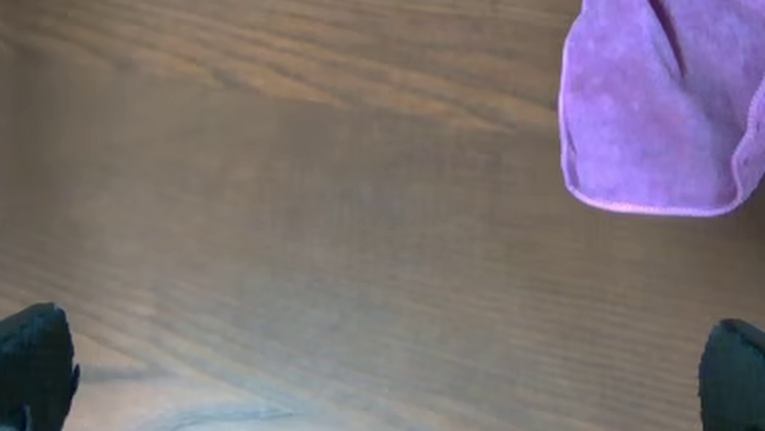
How far is the cloth near (711, 27) in front of your fingers, counting only the gripper's forward direction? -> 30.7 centimetres.
State the lateral offset of the cloth near (711, 27) with respect to the gripper tips. -> 19.5 centimetres to the right, more or less.
